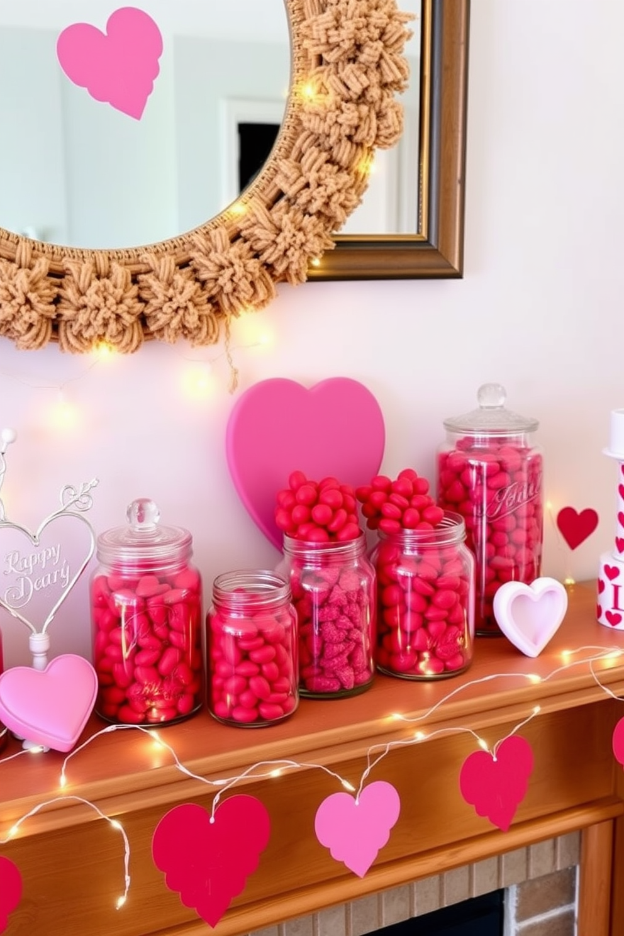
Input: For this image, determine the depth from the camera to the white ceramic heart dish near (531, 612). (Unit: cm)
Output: 138.9 centimetres, roughly.
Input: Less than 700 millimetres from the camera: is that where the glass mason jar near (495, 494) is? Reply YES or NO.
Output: NO
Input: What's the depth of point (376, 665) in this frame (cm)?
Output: The depth is 134.7 centimetres.
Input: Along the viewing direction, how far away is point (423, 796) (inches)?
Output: 57.1 inches.
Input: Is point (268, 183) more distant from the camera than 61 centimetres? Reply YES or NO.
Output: YES
